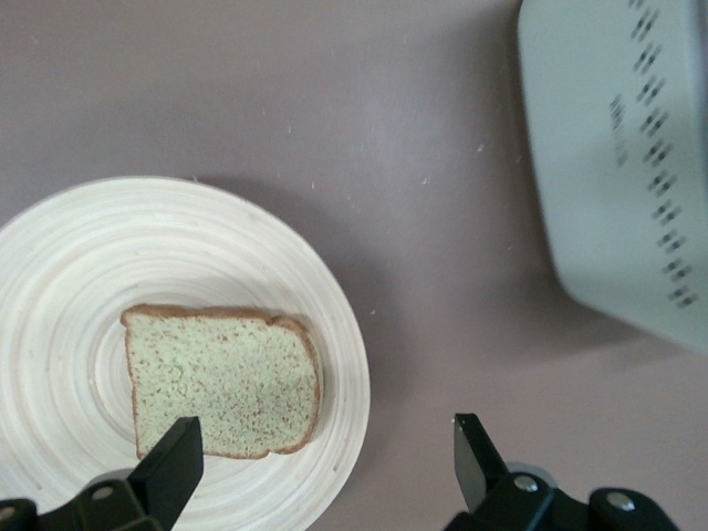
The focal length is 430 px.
The camera is separated from the surface at x=290, y=256 by 288 mm.
Seen from the camera, of the surface at x=406, y=273 and the surface at x=591, y=283 the further one is the surface at x=406, y=273.
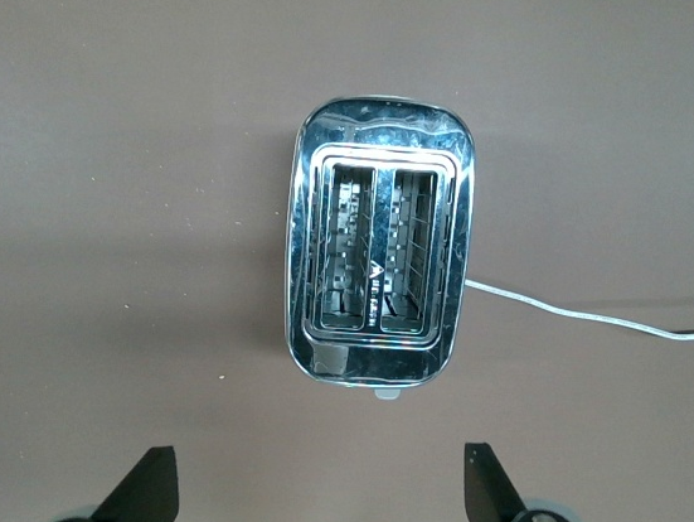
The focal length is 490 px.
The camera is separated from the surface at x=112, y=42 by 551 mm.
Seen from the camera, of the surface at x=511, y=22 and the surface at x=640, y=499 the further one is the surface at x=640, y=499.
